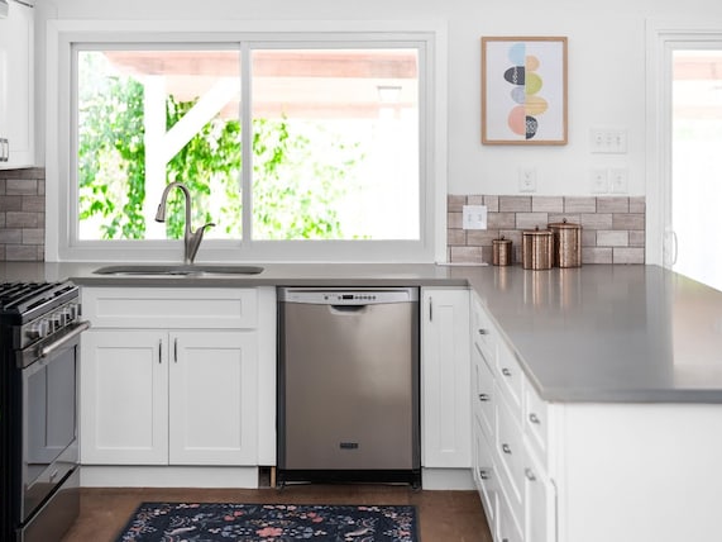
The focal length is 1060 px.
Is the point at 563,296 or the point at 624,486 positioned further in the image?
the point at 563,296

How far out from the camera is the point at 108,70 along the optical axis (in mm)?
4736

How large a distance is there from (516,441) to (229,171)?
8.09 feet

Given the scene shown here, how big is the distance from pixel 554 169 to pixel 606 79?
45 centimetres

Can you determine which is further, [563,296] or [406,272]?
[406,272]

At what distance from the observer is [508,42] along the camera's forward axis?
460 cm

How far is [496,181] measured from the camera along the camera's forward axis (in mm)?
4658

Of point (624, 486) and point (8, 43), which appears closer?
point (624, 486)

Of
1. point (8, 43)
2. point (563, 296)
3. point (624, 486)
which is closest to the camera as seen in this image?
point (624, 486)

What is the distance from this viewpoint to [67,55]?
4668 millimetres

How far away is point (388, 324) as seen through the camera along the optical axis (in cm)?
409

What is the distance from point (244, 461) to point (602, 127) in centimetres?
210

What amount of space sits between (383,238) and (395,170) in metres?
0.31

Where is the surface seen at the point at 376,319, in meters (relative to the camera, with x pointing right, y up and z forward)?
(0.06, -0.19, 4.08)

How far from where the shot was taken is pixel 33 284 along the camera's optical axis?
3500 mm

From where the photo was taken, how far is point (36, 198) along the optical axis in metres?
4.67

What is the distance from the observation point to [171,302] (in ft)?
13.5

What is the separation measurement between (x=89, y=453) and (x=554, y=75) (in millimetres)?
2501

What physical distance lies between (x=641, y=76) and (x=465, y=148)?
2.69 ft

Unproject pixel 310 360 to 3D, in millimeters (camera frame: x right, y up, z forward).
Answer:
(-195, -344, 4092)

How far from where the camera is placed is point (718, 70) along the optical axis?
4.65 m

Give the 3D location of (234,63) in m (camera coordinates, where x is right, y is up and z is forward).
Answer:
(-0.56, 0.92, 4.72)

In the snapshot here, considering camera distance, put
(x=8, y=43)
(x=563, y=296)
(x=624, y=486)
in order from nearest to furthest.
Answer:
(x=624, y=486) < (x=563, y=296) < (x=8, y=43)
